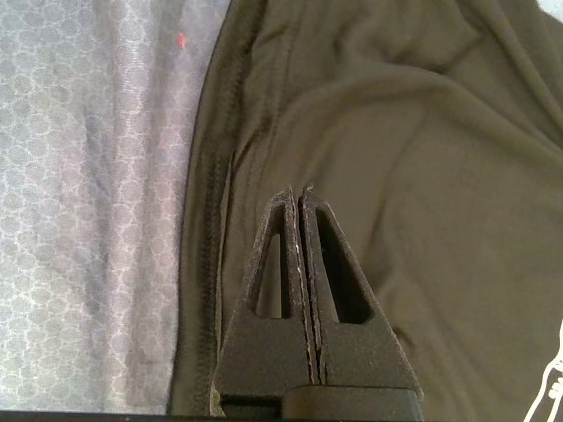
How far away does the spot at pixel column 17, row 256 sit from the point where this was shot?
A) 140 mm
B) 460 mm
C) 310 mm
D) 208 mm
A)
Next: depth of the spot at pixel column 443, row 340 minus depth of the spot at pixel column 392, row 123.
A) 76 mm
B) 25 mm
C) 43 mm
C)
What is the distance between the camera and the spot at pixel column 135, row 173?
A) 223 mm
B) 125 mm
B)
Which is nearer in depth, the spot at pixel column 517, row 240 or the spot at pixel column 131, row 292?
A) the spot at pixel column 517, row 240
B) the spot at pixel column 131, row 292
B)
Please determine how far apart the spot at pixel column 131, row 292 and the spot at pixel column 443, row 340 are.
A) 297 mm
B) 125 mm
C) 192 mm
C)
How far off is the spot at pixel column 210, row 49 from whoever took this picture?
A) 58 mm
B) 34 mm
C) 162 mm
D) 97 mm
C)
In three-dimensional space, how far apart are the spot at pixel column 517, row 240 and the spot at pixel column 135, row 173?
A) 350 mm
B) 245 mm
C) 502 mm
B)
